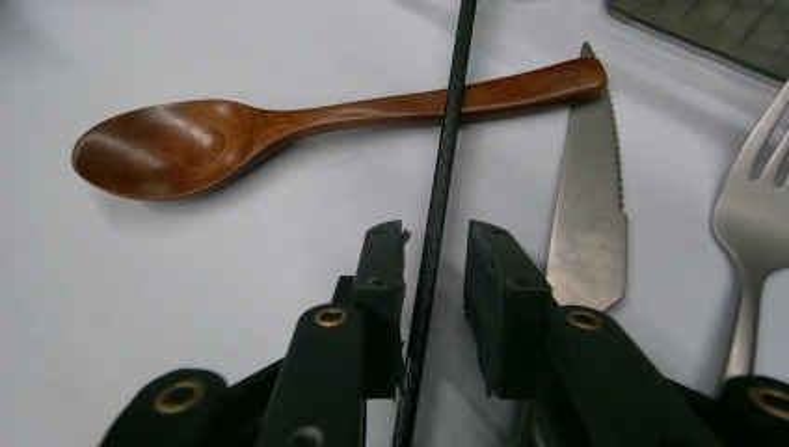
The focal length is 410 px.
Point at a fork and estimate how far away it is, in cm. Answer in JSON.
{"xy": [752, 205], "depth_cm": 11.1}
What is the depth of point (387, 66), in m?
0.158
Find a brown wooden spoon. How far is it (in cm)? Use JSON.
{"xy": [166, 151], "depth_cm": 14.1}
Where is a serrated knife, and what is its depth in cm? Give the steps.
Location: (587, 252)
Edges: (557, 195), (621, 203)
Span in the image = sqrt((621 - 557)**2 + (203 - 195)**2) = 64 px
True span ~ 1.8 cm
Depth = focal length * true span / span in the image = 410 * 1.8 / 64 = 11.5 cm
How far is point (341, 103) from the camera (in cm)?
15.4
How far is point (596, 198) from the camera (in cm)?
12.0
